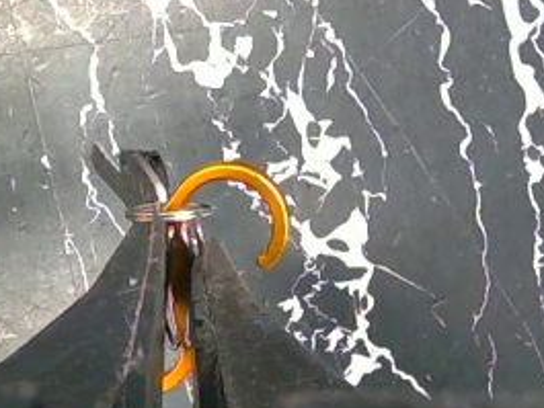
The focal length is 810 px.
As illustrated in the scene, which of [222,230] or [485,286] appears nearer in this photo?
[222,230]

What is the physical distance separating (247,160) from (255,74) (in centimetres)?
3.0

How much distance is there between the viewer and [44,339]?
0.301 ft

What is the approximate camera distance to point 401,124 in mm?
310

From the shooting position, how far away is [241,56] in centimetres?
27.9

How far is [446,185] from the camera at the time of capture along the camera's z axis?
0.322 m

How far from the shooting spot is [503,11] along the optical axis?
1.059ft

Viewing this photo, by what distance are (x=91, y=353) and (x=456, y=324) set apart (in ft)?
0.864

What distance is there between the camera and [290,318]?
0.988 ft

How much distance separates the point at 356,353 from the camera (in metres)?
0.315

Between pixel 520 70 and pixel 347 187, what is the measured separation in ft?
0.292

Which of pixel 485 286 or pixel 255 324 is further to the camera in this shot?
pixel 485 286

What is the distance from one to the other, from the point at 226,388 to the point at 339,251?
0.229m

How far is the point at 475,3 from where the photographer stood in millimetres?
317

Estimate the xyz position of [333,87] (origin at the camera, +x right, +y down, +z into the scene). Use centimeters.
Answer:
(2.2, -4.3, 29.6)

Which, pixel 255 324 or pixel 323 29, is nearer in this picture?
pixel 255 324

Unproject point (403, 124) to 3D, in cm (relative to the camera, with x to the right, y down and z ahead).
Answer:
(4.9, -3.1, 31.0)
